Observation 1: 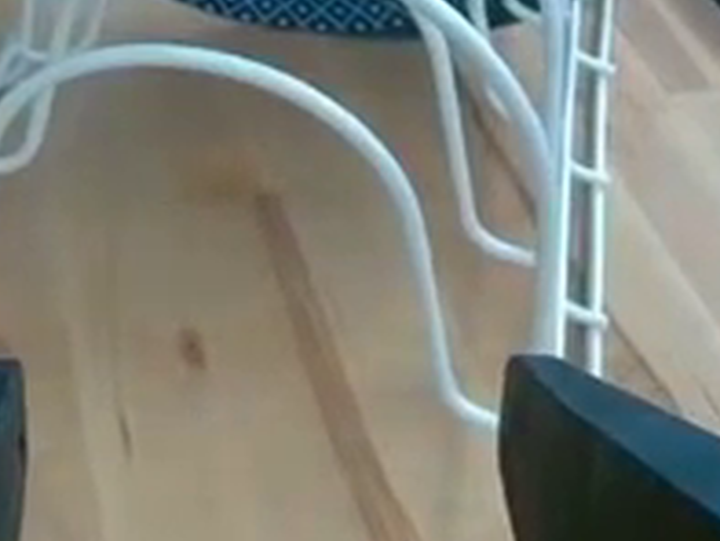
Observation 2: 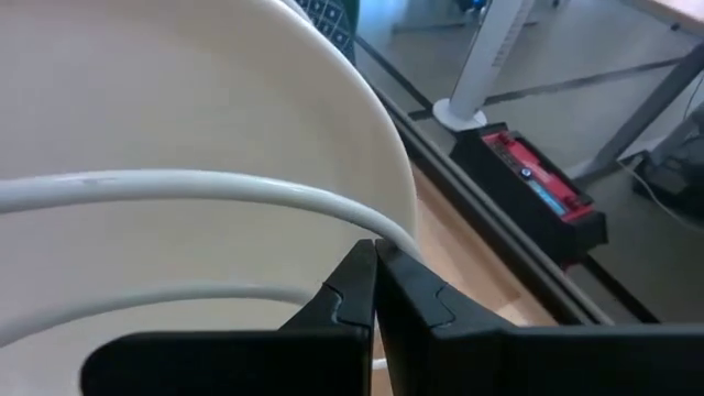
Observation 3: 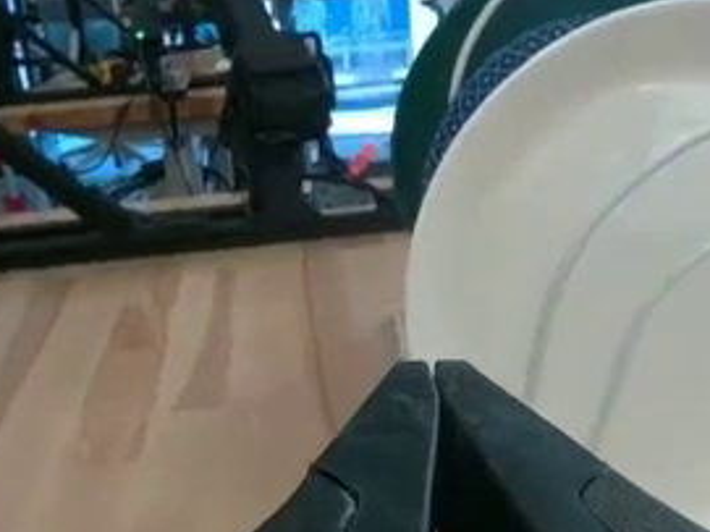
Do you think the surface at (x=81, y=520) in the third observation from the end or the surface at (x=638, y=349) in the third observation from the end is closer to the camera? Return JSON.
{"result": "surface at (x=81, y=520) in the third observation from the end"}
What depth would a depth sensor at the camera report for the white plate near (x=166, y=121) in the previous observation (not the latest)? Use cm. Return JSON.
{"result_cm": 11.8}
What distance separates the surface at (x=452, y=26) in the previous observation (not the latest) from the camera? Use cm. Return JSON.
{"result_cm": 270.9}
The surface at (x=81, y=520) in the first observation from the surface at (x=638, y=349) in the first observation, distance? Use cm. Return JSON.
{"result_cm": 19.4}
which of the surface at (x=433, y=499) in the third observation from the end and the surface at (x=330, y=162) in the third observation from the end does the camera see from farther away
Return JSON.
{"result": "surface at (x=330, y=162) in the third observation from the end"}
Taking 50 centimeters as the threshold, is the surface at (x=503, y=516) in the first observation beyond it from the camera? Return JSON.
{"result": false}
